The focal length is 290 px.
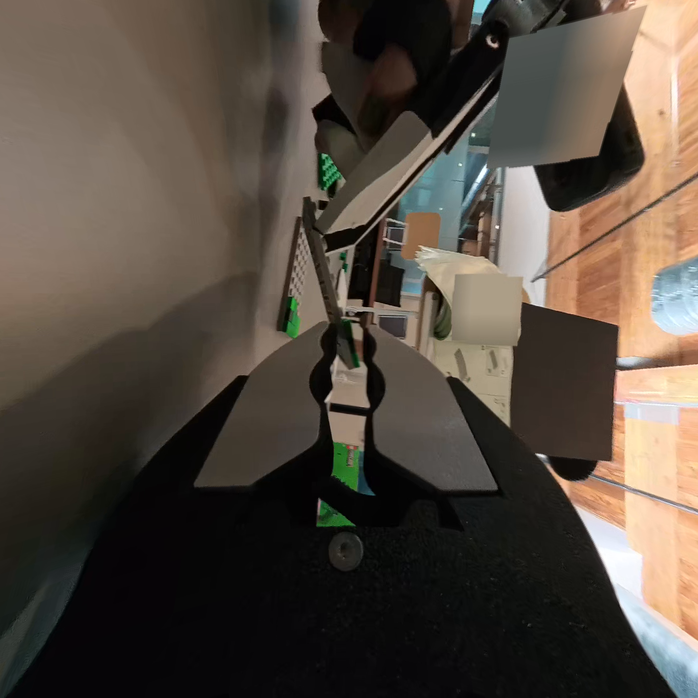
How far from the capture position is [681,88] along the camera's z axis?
9.365ft

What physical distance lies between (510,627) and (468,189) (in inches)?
216.93

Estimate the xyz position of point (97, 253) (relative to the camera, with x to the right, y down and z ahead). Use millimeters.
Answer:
(-52, -20, 61)

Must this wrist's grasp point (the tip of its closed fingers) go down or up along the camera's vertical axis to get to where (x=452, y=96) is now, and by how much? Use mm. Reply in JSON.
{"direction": "up", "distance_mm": 85}

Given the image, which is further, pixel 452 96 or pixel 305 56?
pixel 305 56

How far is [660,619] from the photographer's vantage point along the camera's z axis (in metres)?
1.982

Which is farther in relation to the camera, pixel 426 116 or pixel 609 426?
pixel 609 426

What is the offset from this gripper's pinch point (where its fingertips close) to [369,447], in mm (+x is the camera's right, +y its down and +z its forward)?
(5, 34, -72)

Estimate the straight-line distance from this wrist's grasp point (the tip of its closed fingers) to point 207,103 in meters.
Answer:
0.095

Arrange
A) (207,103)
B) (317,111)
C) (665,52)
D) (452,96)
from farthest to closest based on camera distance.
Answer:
(665,52), (317,111), (452,96), (207,103)

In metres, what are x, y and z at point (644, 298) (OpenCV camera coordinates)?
(2.675, -0.459, 2.652)

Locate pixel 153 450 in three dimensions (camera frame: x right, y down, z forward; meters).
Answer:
(-0.058, 0.030, 0.086)

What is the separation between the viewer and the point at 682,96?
2.831 m

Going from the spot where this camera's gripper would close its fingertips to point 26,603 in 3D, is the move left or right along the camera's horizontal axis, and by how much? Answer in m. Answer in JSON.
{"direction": "left", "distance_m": 0.062}

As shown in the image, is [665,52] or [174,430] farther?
[665,52]

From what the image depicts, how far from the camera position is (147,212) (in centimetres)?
7.2

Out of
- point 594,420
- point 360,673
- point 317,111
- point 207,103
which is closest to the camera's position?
point 360,673

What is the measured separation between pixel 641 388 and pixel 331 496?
3.139m

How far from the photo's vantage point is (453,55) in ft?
0.371

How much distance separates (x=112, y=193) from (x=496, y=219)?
512.4cm

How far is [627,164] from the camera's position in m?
0.148

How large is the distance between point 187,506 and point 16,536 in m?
0.028

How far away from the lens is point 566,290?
12.920ft

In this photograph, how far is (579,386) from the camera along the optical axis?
0.588 meters

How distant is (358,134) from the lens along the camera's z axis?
0.123 m

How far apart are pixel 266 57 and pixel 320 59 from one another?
0.356 ft

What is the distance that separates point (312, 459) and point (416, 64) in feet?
0.462
